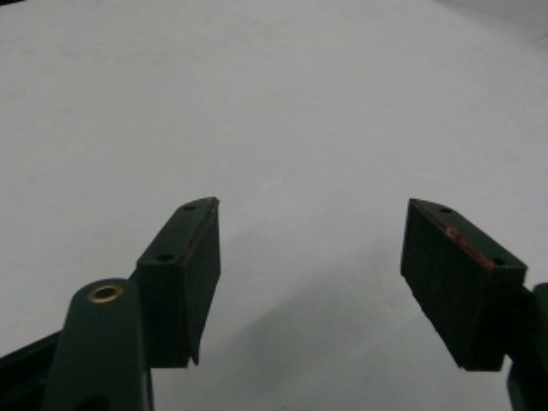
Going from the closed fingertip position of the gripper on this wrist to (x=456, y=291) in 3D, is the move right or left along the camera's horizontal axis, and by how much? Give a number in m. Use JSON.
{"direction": "right", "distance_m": 0.026}

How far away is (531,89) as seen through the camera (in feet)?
0.65

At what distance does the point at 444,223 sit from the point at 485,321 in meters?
0.02

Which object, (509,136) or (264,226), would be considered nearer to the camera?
(264,226)

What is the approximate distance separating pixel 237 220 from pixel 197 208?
2.20 inches

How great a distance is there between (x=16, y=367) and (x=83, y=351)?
0.02m

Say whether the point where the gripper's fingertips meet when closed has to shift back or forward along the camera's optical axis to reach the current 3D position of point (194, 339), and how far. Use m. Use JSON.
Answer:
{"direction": "back", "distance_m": 0.035}

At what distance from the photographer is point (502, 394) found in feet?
0.34

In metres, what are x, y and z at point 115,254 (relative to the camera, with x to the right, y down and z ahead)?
(-0.062, 0.019, 0.145)

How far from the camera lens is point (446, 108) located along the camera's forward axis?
7.57 inches

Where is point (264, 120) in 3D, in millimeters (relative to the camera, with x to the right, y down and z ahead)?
(-5, -44, 194)

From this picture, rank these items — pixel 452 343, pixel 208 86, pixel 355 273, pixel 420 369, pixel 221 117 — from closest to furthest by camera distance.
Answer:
pixel 452 343 → pixel 420 369 → pixel 355 273 → pixel 221 117 → pixel 208 86

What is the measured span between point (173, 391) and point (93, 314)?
61 millimetres

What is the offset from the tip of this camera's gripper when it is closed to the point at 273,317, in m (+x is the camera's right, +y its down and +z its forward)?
(-0.010, 0.030, 0.011)

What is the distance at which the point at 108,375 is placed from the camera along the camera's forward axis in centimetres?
5.1

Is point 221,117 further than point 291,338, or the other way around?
point 221,117

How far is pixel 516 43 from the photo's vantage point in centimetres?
23.3

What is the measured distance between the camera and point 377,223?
5.78 inches

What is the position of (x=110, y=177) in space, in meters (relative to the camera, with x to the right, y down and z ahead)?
(-0.076, -0.013, 0.173)

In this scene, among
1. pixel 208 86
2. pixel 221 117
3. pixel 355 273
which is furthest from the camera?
pixel 208 86

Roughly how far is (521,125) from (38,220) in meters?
0.23

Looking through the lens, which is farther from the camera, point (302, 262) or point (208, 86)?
point (208, 86)

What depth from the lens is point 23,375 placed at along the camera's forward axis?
0.06 metres

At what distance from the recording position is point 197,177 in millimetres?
169

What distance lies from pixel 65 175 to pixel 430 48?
22.3 cm

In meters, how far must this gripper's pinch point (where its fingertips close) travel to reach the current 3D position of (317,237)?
0.03

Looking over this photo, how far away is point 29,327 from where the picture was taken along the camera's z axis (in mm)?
127
